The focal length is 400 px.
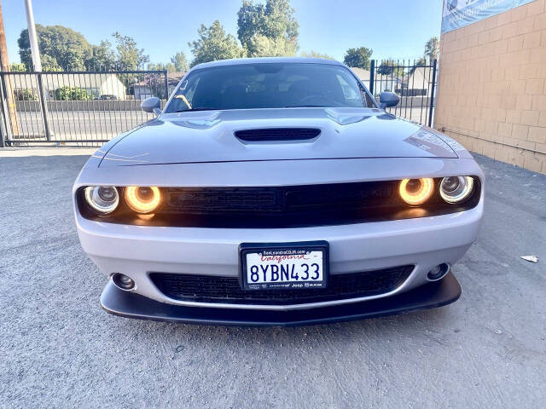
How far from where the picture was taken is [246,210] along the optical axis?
5.49 ft

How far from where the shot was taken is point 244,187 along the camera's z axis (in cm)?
158

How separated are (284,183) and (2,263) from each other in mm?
2389

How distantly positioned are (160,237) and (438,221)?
1.13 m

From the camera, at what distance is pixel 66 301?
2.31 metres

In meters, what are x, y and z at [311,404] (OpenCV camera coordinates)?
(0.15, 0.75, 1.51)

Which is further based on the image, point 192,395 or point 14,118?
point 14,118

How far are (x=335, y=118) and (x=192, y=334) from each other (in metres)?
1.37

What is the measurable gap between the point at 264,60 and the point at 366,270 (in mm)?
2208

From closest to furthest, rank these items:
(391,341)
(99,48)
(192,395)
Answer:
(192,395), (391,341), (99,48)

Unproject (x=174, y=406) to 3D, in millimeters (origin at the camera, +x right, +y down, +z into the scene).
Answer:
(-370, 760, 1512)

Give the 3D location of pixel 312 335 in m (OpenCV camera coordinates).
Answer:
(0.19, 0.62, 1.92)

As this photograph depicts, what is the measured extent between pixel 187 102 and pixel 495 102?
5.85 m

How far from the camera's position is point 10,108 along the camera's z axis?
31.5 ft

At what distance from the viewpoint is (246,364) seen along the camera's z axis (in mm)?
1747

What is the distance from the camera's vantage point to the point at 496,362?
67.6 inches

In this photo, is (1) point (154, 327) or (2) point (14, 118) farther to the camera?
(2) point (14, 118)

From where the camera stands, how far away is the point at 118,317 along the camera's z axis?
2.13 metres

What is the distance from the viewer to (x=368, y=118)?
234 cm

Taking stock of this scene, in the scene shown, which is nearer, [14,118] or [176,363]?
[176,363]

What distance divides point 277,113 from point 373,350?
1.40 m

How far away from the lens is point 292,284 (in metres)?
1.59

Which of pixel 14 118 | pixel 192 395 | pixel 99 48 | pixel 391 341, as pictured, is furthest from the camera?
pixel 99 48
